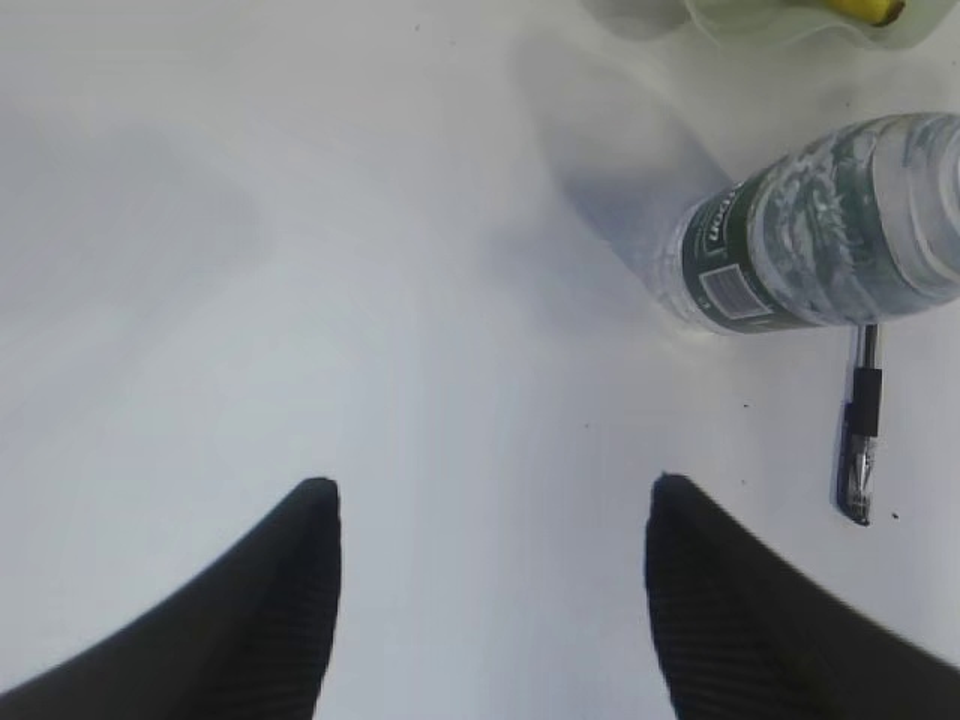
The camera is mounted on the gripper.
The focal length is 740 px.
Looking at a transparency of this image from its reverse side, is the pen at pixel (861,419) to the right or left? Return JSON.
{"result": "left"}

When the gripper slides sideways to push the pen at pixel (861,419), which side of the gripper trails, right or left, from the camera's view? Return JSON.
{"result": "left"}

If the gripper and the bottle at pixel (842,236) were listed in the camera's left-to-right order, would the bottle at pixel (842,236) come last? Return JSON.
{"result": "yes"}

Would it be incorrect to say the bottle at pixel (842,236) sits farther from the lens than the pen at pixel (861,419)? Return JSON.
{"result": "yes"}

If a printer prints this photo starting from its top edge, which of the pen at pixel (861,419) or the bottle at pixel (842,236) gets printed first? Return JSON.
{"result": "the bottle"}

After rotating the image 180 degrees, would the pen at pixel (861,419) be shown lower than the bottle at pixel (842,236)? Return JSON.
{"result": "no"}

